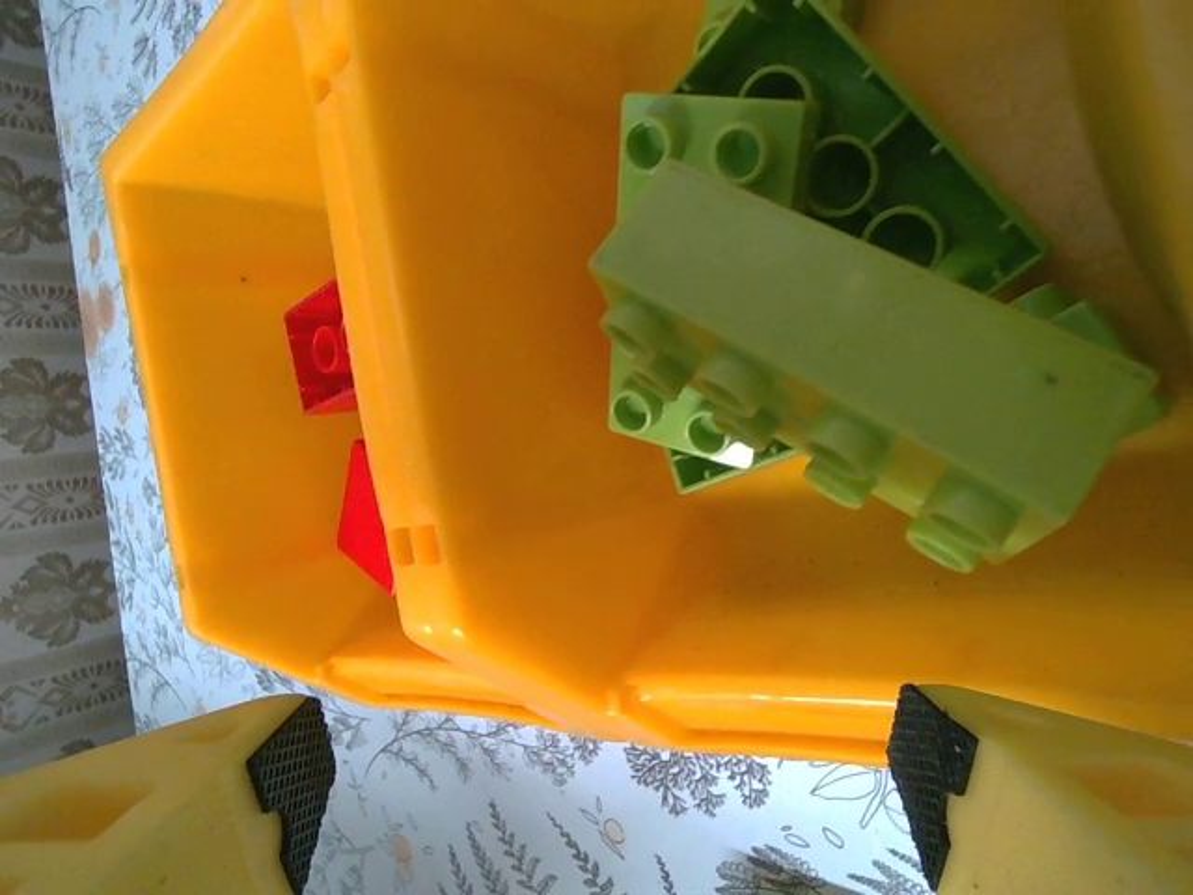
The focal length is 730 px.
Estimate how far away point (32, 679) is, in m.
0.51
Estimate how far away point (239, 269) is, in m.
0.23
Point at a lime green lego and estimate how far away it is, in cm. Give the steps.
Location: (938, 401)
Edge pixels: (591, 267), (1092, 485)
Size in pixels = sqrt((1092 - 591)^2 + (485 - 267)^2) = 546 px
True size ≈ 6.3 cm
Depth = focal length * true size / size in pixels = 730 * 6.3 / 546 = 8.4 cm
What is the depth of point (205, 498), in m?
0.21
